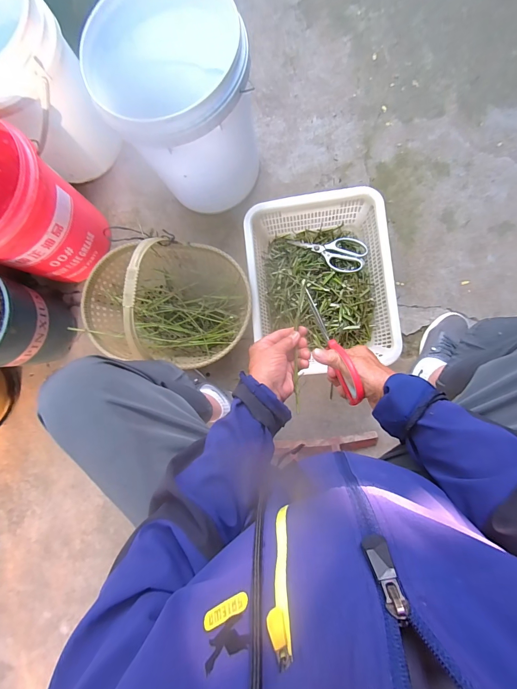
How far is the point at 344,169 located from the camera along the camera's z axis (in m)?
0.883

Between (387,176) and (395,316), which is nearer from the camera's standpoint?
(395,316)

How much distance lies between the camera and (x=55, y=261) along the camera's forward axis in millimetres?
815

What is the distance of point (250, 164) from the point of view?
0.833m

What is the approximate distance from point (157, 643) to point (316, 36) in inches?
52.20

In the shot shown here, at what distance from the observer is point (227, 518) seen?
347 millimetres

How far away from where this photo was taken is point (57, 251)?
795 mm

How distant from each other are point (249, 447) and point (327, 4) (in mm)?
1268

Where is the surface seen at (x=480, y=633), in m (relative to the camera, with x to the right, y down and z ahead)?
(0.103, 0.134, 0.149)

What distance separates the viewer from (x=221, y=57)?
2.428 feet

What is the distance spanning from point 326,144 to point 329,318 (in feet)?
1.664

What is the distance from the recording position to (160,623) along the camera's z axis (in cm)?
20.6

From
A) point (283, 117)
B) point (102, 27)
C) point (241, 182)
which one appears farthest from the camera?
point (283, 117)

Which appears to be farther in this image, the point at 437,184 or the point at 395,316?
the point at 437,184

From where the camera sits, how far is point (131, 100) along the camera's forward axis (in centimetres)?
73.5

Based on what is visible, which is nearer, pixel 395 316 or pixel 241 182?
pixel 395 316

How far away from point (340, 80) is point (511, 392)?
974 millimetres

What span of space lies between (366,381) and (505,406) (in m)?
0.151

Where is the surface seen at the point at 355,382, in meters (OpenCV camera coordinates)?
(0.127, 0.050, 0.421)

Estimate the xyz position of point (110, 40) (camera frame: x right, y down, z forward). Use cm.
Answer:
(-29.7, -60.9, 64.5)

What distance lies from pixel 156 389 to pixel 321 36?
43.86 inches

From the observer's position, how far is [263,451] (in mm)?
405

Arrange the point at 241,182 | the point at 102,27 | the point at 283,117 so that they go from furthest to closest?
the point at 283,117, the point at 241,182, the point at 102,27
